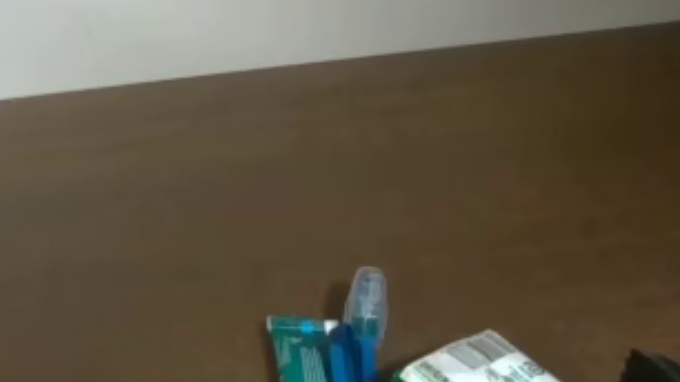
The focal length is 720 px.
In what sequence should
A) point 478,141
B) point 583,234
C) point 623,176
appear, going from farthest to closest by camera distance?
point 478,141
point 623,176
point 583,234

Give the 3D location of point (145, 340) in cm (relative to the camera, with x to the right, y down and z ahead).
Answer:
(-9.5, 7.3, 34.6)

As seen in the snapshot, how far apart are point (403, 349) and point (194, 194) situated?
0.18m

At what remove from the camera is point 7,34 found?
0.56 meters

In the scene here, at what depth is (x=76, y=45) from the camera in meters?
0.57

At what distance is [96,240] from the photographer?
415 millimetres

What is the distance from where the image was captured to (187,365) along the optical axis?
0.33 meters

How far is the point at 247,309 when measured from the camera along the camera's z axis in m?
0.37

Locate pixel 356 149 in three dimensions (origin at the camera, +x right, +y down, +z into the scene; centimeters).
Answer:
(1.0, -2.9, 50.4)

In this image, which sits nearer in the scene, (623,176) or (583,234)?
(583,234)

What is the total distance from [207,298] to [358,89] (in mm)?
264

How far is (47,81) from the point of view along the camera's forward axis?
1.921ft

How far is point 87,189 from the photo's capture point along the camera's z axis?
46.3cm

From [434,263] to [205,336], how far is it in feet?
0.42

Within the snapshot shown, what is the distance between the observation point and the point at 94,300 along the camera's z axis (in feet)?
1.22

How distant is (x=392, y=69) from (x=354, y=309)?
32.0 cm

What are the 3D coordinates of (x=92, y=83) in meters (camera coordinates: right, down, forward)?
(-0.214, -0.093, 0.596)

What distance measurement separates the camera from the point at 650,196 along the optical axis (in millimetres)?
450

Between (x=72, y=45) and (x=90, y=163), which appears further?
(x=72, y=45)

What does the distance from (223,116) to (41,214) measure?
0.539ft

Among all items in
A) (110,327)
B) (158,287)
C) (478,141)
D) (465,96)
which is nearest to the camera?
(110,327)

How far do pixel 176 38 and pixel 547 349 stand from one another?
38.8 centimetres

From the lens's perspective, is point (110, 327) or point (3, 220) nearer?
point (110, 327)
